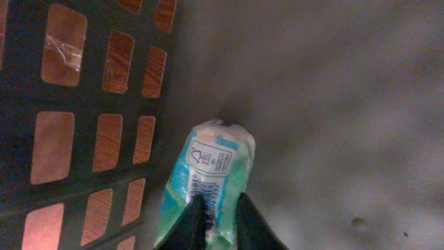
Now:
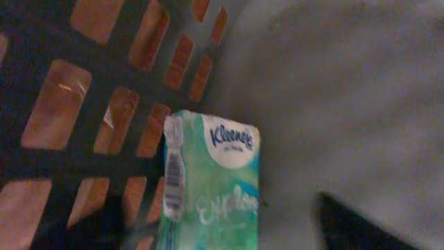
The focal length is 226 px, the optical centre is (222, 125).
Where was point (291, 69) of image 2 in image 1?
out of view
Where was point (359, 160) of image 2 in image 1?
[354, 73]
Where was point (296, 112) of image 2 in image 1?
[280, 31]
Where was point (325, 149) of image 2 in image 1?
[314, 67]
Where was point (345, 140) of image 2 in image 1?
[337, 53]
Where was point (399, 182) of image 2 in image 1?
[399, 91]
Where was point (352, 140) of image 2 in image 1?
[345, 52]
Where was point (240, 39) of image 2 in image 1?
out of view
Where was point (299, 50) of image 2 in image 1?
out of view
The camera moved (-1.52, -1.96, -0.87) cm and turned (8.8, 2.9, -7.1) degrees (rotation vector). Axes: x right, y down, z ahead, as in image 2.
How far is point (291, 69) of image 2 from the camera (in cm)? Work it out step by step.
Same point in image 1: out of view, so can't triangulate
Depth by eye ≈ 14.5 cm
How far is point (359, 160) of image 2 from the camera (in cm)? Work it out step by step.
Same point in image 1: (354, 73)
Lens distortion: small
Corrected for the turn = (354, 73) rotated by (-8.8, -2.9, 7.1) degrees = (340, 125)
Shift in y = 125 - 160 = -35 px
Pixels from centre = 125 - 125 = 0 px
Depth = (focal length × move down - pixels from centre × move ahead) / shift = (226 × (-1.96) - 0 × (-0.87)) / (-35) = (-442.96 - 0) / (-35) = -442.96 / (-35) = 12.7 cm
